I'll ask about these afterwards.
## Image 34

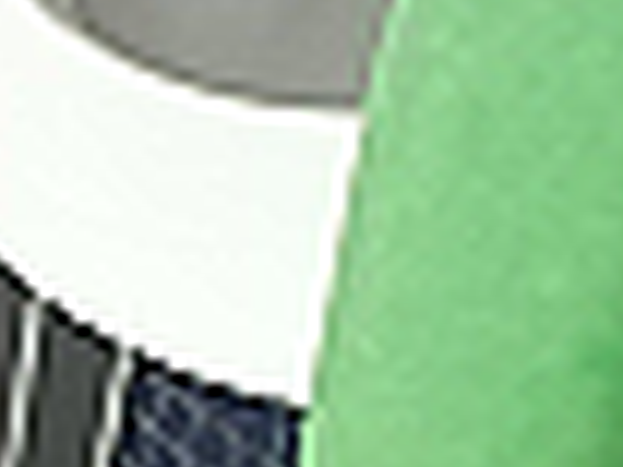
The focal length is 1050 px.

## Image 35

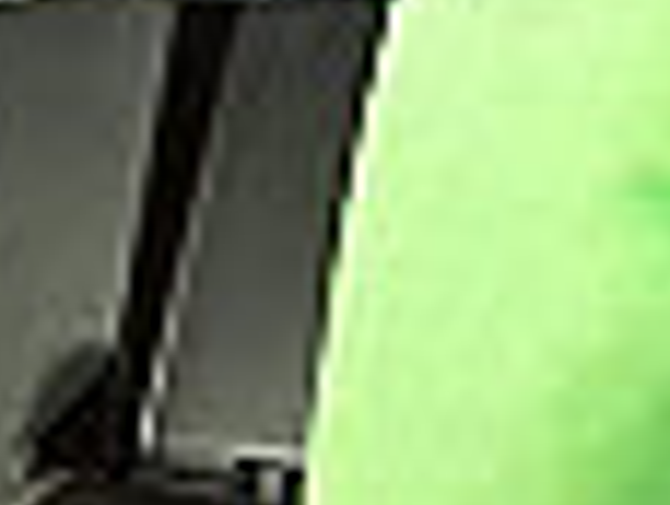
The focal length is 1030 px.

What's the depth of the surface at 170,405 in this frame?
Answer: 51.0 cm
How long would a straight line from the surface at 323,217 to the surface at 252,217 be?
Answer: 3.9 cm
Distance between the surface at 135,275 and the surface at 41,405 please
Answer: 7.9 cm
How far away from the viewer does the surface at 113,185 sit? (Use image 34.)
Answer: 33.4 cm
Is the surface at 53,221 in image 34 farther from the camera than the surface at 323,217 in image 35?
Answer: no
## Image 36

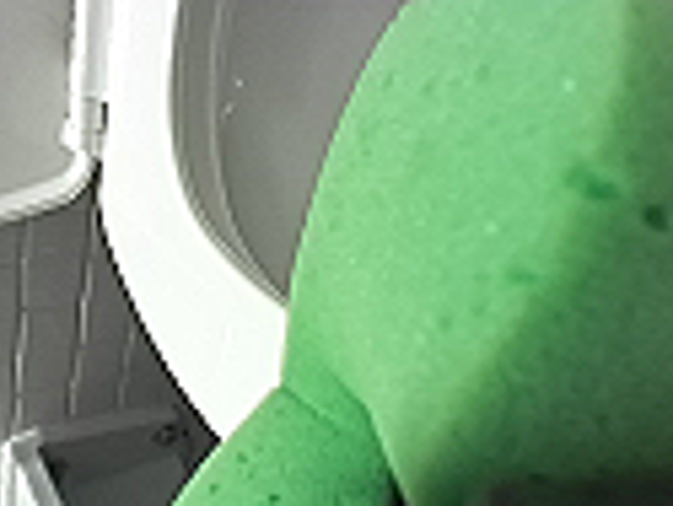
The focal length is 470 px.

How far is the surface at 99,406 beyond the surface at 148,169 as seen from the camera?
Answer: 57.3 cm
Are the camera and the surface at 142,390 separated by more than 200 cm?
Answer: no
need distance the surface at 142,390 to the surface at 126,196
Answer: 72.2 cm
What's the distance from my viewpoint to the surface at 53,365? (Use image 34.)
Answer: 102.0 cm
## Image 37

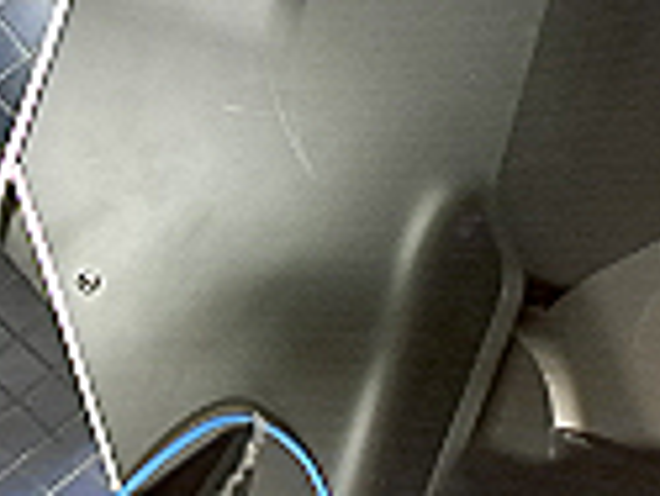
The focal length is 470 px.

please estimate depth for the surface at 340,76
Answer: 23.6 cm
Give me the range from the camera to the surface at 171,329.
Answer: 21.7 cm
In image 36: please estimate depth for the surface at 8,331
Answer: 70.5 cm
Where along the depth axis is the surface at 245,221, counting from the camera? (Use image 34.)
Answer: 29.9 cm
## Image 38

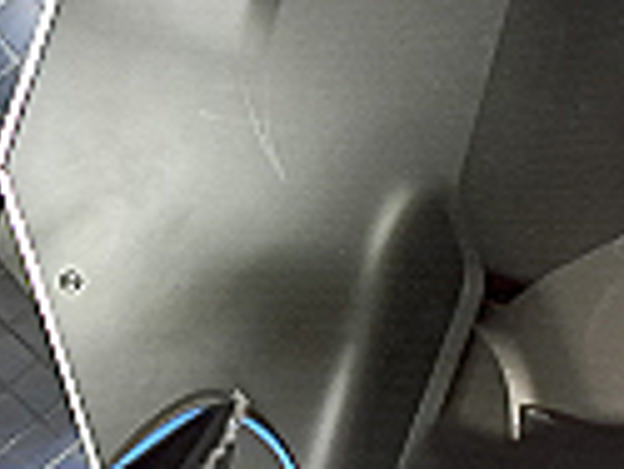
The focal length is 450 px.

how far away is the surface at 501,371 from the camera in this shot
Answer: 19.1 cm
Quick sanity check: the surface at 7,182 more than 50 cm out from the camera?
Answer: no
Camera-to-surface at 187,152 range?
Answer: 22.0 cm
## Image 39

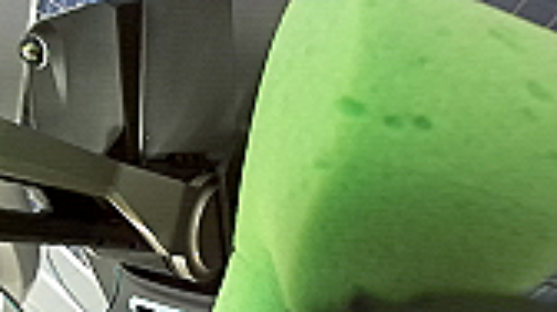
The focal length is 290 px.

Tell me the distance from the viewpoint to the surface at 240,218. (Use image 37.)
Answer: 22.5 cm
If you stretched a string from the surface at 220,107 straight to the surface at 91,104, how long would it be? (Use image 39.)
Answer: 22.4 cm
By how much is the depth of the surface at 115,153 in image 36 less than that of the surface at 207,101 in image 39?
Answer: 9.3 cm
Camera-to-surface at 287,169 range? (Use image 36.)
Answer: 33.9 cm
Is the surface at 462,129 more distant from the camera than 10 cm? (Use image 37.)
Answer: yes
